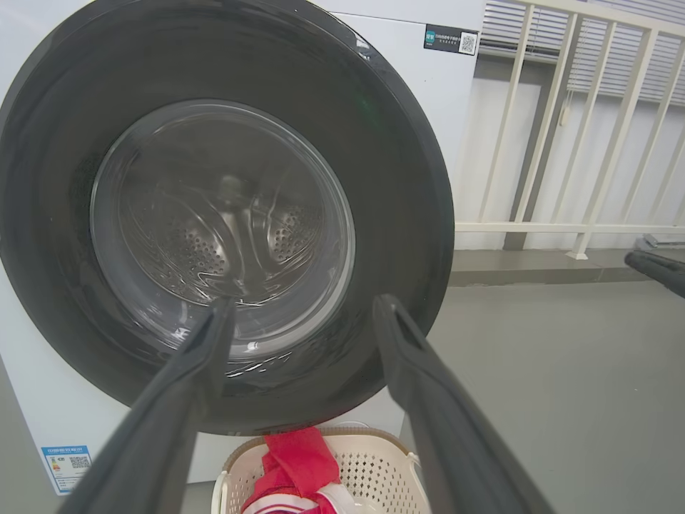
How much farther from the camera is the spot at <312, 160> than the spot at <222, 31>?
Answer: 10.8 centimeters
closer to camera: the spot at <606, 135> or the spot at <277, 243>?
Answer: the spot at <277, 243>
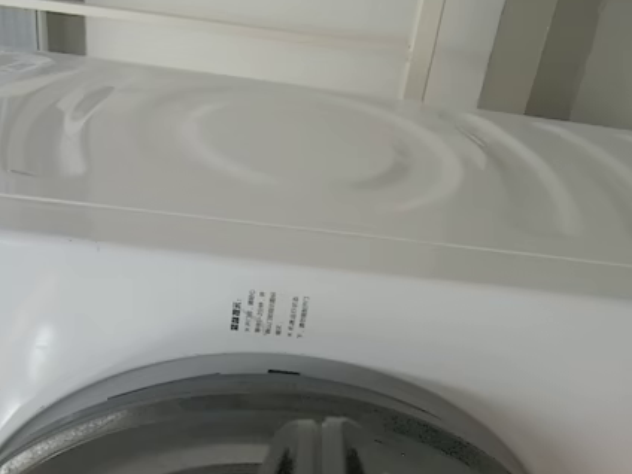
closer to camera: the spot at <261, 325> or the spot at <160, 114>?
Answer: the spot at <261, 325>
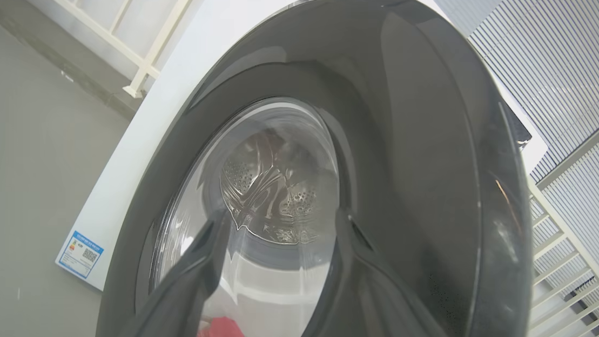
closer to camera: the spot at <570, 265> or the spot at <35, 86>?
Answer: the spot at <35, 86>
